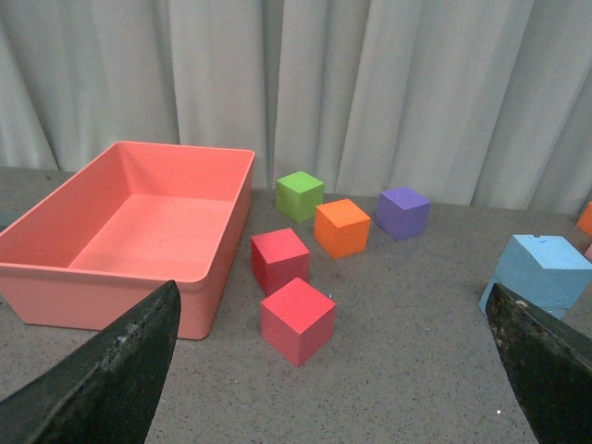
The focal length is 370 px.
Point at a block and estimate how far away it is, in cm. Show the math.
Pixel: (297, 314)
Edges: (270, 296), (325, 343)
Size in pixels = √((325 − 270)² + (343 − 296)²) = 72 px
Physical size ≈ 8.3 cm
Depth = focal length × physical size / size in pixels = 370 × 8.3 / 72 = 42.7 cm
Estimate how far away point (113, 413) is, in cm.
7.0
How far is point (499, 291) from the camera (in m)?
0.10
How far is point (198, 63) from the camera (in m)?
0.61
